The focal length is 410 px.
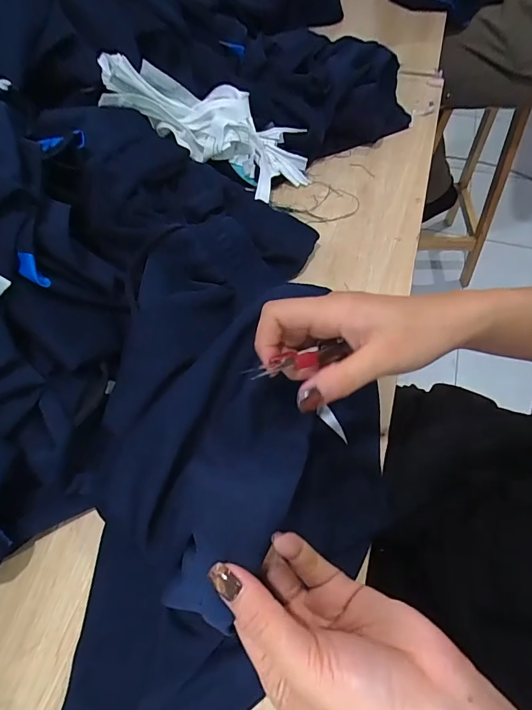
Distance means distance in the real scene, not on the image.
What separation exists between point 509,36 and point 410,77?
0.335m

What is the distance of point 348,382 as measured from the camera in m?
0.241

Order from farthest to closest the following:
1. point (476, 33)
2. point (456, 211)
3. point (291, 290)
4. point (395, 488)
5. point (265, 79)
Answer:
point (456, 211), point (476, 33), point (265, 79), point (395, 488), point (291, 290)

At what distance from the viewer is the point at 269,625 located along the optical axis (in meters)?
0.185

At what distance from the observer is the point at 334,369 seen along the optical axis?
0.794 ft

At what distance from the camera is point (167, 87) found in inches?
21.12

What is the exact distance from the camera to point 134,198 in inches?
16.44

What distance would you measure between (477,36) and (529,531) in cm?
91.5

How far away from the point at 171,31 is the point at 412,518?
0.648m

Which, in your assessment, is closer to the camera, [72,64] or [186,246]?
[186,246]

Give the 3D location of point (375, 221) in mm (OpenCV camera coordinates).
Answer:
(141, -172, 524)

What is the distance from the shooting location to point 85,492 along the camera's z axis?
344mm

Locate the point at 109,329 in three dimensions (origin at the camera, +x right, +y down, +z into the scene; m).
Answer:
(-0.141, -0.023, 0.366)

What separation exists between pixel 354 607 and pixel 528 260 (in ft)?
5.502

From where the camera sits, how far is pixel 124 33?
48.9 centimetres

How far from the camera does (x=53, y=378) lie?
13.00 inches

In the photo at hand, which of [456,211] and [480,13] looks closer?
[480,13]

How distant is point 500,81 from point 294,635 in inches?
40.80

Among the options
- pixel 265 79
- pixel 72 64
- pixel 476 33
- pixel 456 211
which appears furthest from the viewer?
pixel 456 211

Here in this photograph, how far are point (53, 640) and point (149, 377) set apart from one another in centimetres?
21.6

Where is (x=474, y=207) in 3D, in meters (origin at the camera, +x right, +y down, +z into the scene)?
(0.762, -0.538, 1.484)

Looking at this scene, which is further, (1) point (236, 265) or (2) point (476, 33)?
(2) point (476, 33)

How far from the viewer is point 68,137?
40.3 centimetres
